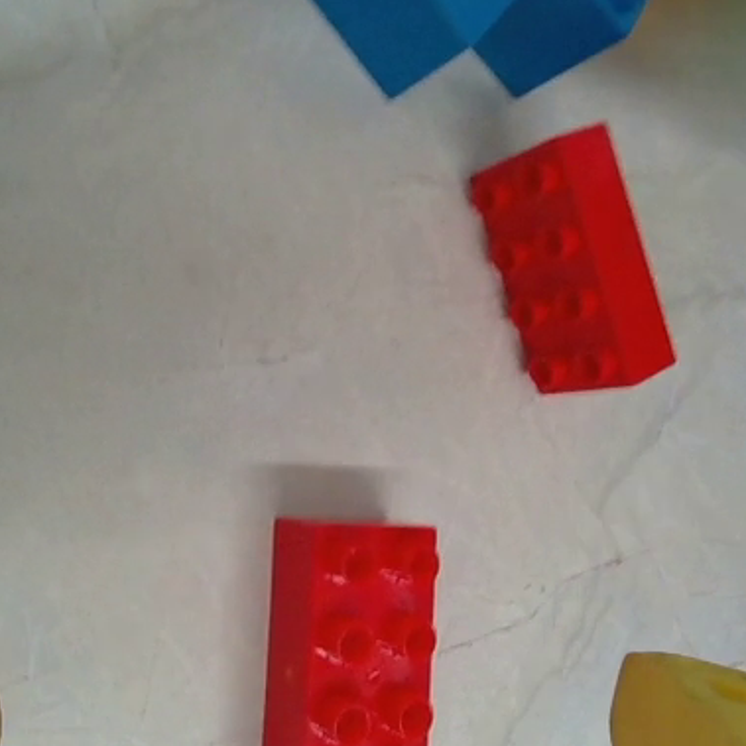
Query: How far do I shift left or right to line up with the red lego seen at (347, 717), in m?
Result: 0.009 m right
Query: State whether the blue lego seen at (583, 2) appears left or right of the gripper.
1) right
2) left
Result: 1) right
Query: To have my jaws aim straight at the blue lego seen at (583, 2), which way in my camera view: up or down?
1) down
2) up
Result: 2) up
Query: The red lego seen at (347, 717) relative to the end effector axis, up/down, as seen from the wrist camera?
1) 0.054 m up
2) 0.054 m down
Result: 2) 0.054 m down
